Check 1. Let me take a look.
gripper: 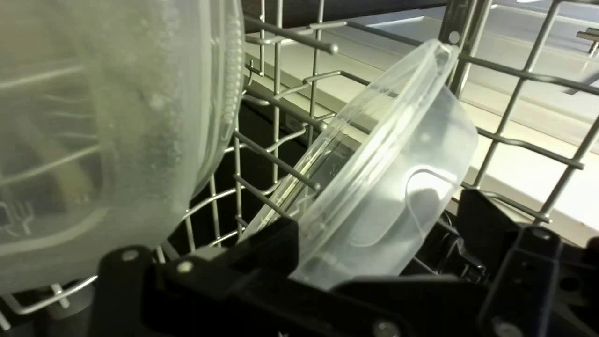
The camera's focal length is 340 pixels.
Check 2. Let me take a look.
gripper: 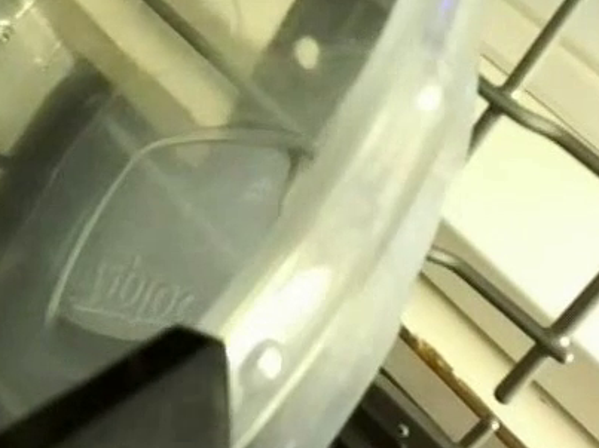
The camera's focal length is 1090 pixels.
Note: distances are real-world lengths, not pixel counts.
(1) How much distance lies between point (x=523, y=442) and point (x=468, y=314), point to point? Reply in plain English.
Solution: A straight line from point (x=523, y=442) to point (x=468, y=314) would be 49 millimeters long.
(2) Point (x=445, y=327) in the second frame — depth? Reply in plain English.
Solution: Seen from the camera, point (x=445, y=327) in the second frame lies at a depth of 361 millimeters.
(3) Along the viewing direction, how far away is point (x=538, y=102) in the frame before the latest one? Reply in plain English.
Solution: Point (x=538, y=102) in the frame before the latest one lies at roughly 470 millimeters from the camera.
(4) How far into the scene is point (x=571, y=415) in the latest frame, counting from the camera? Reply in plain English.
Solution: Point (x=571, y=415) in the latest frame has a depth from the camera of 354 millimeters.
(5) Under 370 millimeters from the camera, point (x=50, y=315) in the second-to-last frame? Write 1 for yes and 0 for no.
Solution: 1
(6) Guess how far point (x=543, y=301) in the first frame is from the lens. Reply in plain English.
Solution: In camera coordinates, point (x=543, y=301) in the first frame has a depth of 79 millimeters.
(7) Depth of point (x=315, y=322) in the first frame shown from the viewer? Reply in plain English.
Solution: The distance from the camera to point (x=315, y=322) in the first frame shown is 77 millimeters.
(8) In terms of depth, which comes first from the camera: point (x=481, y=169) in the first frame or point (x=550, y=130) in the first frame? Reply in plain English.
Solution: Comparing how far point (x=481, y=169) in the first frame and point (x=550, y=130) in the first frame are from the camera, the nearer is point (x=481, y=169) in the first frame.
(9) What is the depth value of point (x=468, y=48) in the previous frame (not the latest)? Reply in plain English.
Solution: From where the picture was taken, point (x=468, y=48) in the previous frame (not the latest) is about 227 millimeters away.
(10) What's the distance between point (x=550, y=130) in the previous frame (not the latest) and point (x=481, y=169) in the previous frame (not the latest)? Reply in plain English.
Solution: Measured in 3D, the distance from point (x=550, y=130) in the previous frame (not the latest) to point (x=481, y=169) in the previous frame (not the latest) is 256 millimeters.
